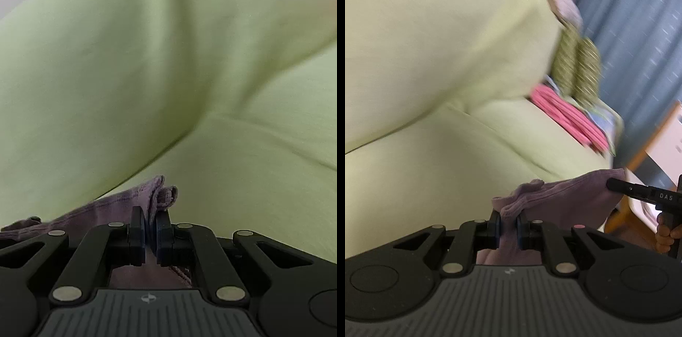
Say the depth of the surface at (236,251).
0.087 m.
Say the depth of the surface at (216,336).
0.045 m.
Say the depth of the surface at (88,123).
0.502 m.
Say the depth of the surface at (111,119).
0.511 m.
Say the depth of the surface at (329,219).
0.272 m.
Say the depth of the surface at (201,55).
0.504 m.
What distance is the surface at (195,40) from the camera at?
0.487 m.
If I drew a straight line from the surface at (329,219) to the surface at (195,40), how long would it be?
0.393 m.
